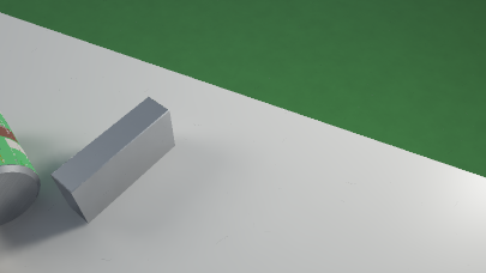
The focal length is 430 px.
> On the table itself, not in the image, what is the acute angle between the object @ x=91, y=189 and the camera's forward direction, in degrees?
36
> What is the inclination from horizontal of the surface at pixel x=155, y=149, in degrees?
90
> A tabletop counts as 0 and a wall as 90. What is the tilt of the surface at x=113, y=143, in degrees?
0
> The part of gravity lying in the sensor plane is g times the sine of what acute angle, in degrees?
38
